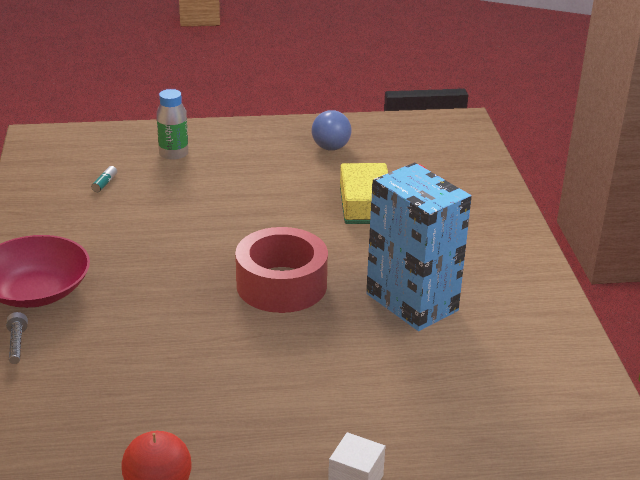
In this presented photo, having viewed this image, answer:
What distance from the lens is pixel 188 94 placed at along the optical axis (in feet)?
12.197

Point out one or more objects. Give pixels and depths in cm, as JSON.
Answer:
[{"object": "box", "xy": [417, 245], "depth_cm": 118.8}]

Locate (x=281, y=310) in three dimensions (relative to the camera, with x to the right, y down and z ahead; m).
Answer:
(-0.044, 0.081, 1.263)

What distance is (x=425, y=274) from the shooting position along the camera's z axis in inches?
47.21

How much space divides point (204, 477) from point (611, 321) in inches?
73.37

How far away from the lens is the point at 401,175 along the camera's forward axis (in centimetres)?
121.9

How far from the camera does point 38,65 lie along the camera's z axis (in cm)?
388.5

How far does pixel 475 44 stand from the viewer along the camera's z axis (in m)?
4.119

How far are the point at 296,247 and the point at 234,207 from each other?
0.166 m

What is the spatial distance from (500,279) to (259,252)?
29.3cm

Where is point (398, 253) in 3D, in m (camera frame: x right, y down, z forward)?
(0.087, 0.015, 1.220)

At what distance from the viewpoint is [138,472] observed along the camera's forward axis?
0.989m

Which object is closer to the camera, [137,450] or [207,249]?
[137,450]

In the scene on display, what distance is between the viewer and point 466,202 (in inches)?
46.75

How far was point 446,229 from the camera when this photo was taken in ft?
3.892

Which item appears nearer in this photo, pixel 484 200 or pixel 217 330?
pixel 217 330

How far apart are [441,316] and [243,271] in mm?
233

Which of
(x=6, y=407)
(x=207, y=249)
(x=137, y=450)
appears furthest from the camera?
(x=207, y=249)
